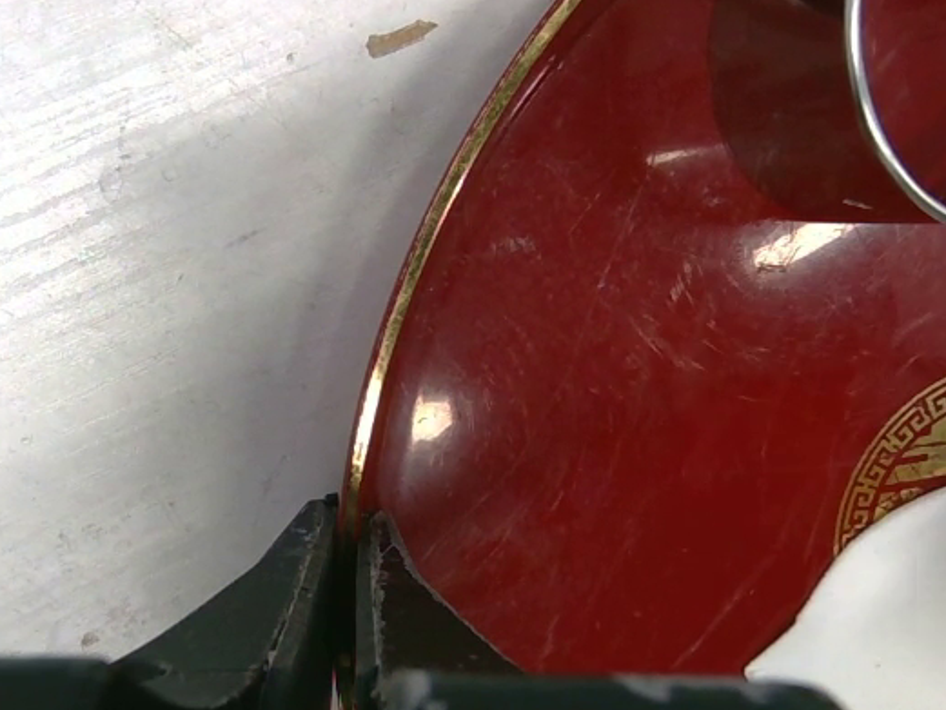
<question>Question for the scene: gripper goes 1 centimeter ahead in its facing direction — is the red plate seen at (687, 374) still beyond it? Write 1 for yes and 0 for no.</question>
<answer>1</answer>
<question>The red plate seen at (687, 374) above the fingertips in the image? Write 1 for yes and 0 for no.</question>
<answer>1</answer>
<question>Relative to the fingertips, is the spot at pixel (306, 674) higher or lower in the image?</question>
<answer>lower</answer>
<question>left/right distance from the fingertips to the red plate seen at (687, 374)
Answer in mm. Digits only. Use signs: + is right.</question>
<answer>68</answer>
